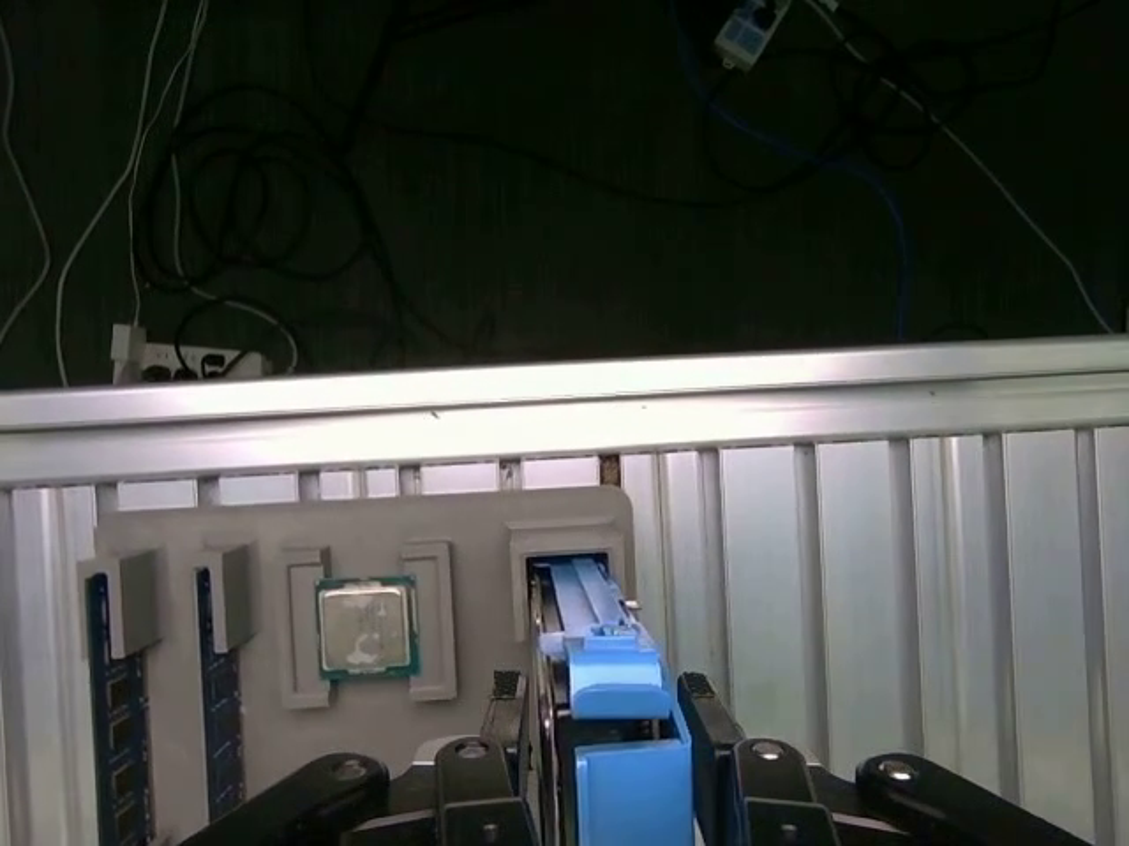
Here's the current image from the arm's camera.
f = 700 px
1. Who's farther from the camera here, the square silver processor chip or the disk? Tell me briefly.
The square silver processor chip sits farther back.
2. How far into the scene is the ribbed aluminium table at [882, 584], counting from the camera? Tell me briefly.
28.5 centimeters, roughly.
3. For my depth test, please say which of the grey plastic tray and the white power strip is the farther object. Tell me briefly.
Looks like the white power strip.
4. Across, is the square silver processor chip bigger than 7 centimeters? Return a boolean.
false
